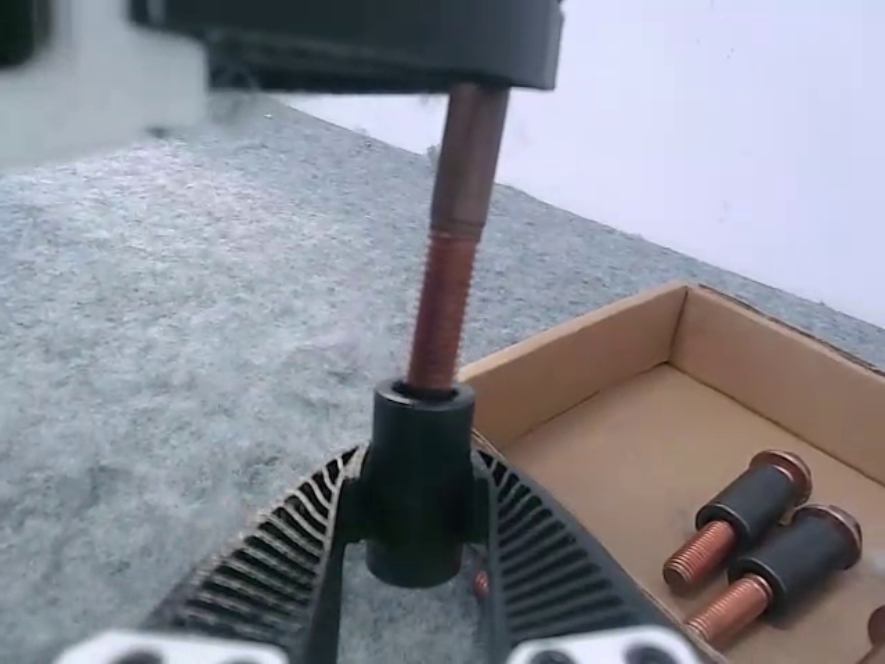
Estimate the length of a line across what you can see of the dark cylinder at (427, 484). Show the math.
Actual size ≈ 2.0 cm
Opposite edges: (360, 483), (472, 485)
Apparent size = √((472 - 360)² + (485 - 483)²) = 112 px
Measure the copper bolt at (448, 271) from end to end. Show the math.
Actual size ≈ 4.9 cm
Opposite edges: (427, 394), (481, 86)
Apparent size = √((481 - 427)² + (394 - 86)²) = 313 px
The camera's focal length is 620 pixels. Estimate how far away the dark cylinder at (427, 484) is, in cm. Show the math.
Distance from the camera = focal length × actual size / apparent size = 620 × 2.0 / 112 = 11.1 cm
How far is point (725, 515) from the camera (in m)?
0.198
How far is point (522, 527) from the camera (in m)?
0.097
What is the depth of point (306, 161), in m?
0.475
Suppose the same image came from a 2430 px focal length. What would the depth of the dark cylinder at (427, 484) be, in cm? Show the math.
Distance from the camera = focal length × actual size / apparent size = 2430 × 2.0 / 112 = 43.4 cm
